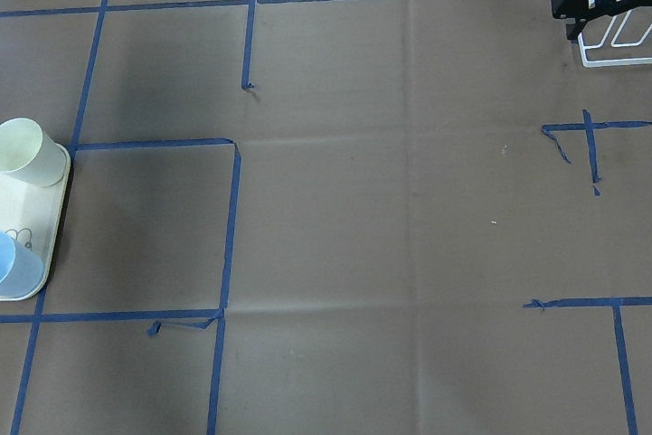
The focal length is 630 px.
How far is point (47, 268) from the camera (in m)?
0.82
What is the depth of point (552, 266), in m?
0.80
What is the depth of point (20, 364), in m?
0.78
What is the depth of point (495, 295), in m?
0.79
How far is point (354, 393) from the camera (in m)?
0.75
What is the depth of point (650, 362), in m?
0.74
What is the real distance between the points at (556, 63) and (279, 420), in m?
0.60
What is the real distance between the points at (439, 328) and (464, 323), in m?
0.03
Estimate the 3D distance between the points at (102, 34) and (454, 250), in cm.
63.8
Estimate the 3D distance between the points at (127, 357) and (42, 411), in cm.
11.3
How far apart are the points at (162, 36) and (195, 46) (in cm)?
6.1
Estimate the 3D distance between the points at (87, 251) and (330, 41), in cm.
44.6
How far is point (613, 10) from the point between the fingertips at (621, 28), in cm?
7.4
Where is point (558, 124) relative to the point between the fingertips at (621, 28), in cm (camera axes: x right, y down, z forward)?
2.6, 7.5, 31.9
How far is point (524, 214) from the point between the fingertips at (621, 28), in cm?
33.5
